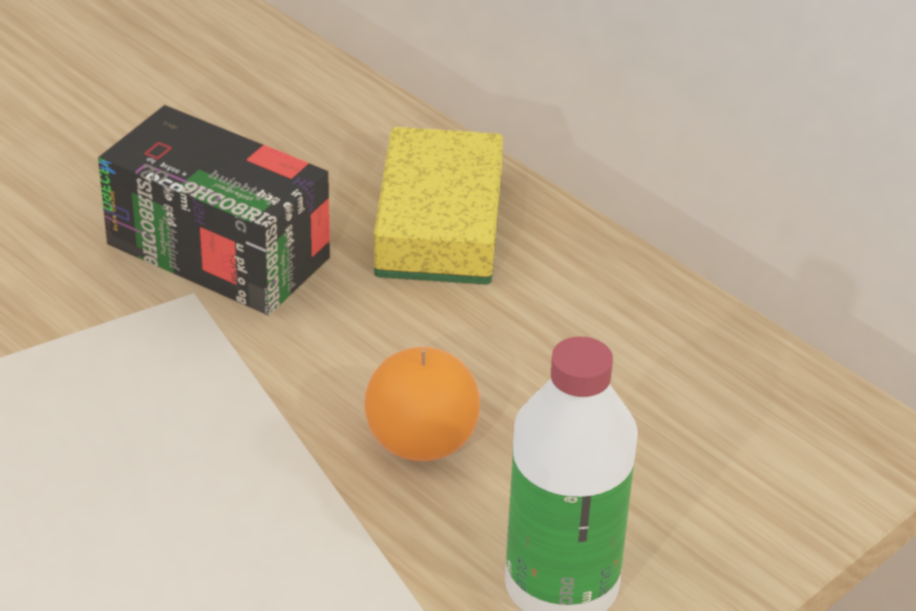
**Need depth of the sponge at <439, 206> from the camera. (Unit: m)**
1.31

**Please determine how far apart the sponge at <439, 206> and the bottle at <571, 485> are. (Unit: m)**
0.32

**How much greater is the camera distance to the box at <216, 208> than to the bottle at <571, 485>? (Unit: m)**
0.21

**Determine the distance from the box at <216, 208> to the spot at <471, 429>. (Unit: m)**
0.21

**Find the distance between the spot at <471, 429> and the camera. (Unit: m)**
1.17

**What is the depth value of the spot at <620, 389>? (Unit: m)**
1.24

